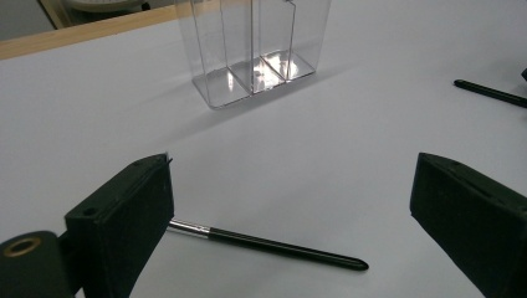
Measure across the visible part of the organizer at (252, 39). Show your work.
Actual size ≈ 13.1 cm
Edges: (188, 54), (318, 54)
Apparent size = 318 - 188 = 130 px
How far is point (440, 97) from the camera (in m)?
0.277
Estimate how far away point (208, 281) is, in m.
0.163
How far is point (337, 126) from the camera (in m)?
0.248
